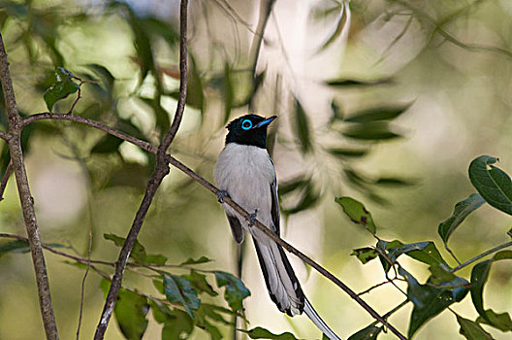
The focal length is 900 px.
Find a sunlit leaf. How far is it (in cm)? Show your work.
Location: (377, 114)
Edges: (344, 119), (409, 107)
Span in the image = sqrt((409 - 344)^2 + (119 - 107)^2) = 66 px
Actual span: about 6.0 cm
Depth = focal length * actual span / span in the image = 900 * 6.0 / 66 = 81.8 cm
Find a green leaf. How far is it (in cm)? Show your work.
Location: (412, 252)
Edges: (377, 247), (443, 258)
Span in the image = sqrt((443 - 377)^2 + (258 - 247)^2) = 67 px
Actual span: about 4.2 cm
Depth = focal length * actual span / span in the image = 900 * 4.2 / 67 = 56.4 cm
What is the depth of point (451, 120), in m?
1.10
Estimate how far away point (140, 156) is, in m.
0.85
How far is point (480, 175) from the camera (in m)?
0.56
